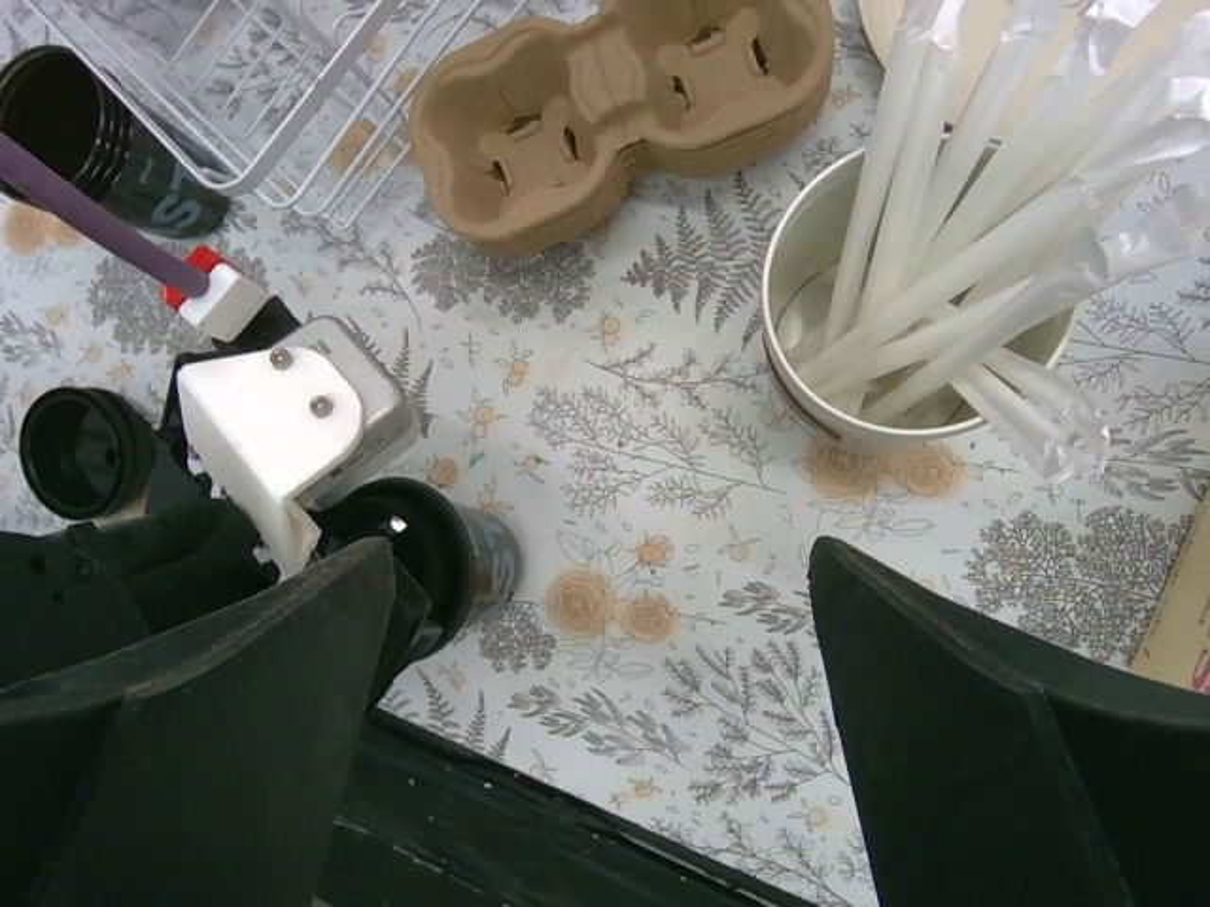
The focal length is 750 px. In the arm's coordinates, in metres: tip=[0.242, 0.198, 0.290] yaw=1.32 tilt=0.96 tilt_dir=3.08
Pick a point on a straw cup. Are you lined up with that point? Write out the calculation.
Straw cup: at (813, 359)
Spot straight below the gripper: (733, 525)
Error right in the image ~ 0.044 m
Error up in the image ~ 0.081 m
Image right, in the arm's axes = (cos(yaw), sin(yaw)) = (cos(1.32), sin(1.32)) = (0.248, 0.969)
Image up, in the arm's axes = (-sin(yaw), cos(yaw)) = (-0.969, 0.248)
Move = error right * image right + error up * image up = 0.044 * (0.248, 0.969) + 0.081 * (-0.969, 0.248) = (-0.068, 0.063) m
Target = tip + move = (0.242, 0.198) + (-0.068, 0.063) = (0.174, 0.261) m
Length of the move = sqrt((-0.068)**2 + 0.063**2) = 0.093 m
Lined up (within 0.02 m)? 0.093 >= 0.02, so no
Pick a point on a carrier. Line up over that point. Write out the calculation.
Carrier: at (624, 104)
Spot straight below the gripper: (733, 525)
Error right in the image ~ -0.043 m
Error up in the image ~ 0.205 m
Image right, in the arm's axes = (cos(yaw), sin(yaw)) = (cos(1.32), sin(1.32)) = (0.248, 0.969)
Image up, in the arm's axes = (-sin(yaw), cos(yaw)) = (-0.969, 0.248)
Move = error right * image right + error up * image up = -0.043 * (0.248, 0.969) + 0.205 * (-0.969, 0.248) = (-0.209, 0.009) m
Target = tip + move = (0.242, 0.198) + (-0.209, 0.009) = (0.033, 0.207) m
Length of the move = sqrt((-0.209)**2 + 0.009**2) = 0.209 m
Already lined up (within 0.02 m)? 0.209 >= 0.02, so no
